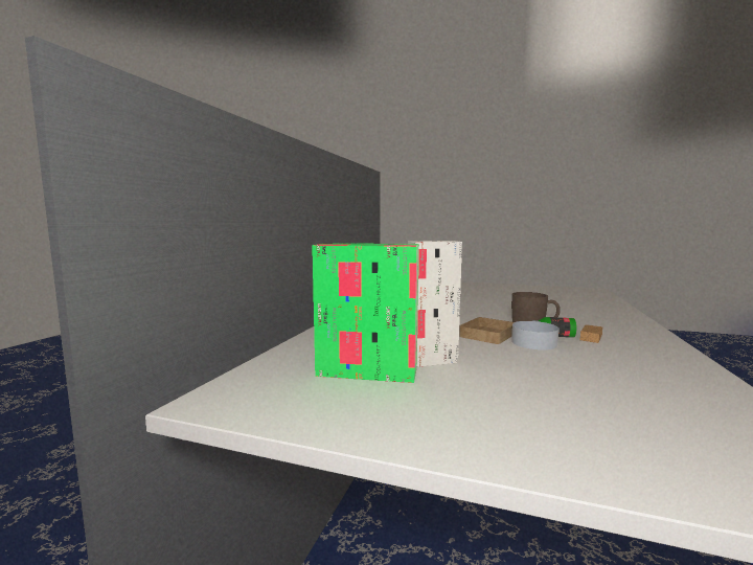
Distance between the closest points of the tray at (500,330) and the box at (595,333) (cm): 15 centimeters
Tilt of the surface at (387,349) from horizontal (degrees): 90 deg
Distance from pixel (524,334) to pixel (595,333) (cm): 20 centimeters
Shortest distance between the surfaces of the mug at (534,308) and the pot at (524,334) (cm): 8 centimeters
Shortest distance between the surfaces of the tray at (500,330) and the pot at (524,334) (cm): 1 centimeter
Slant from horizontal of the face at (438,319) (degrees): 90 deg
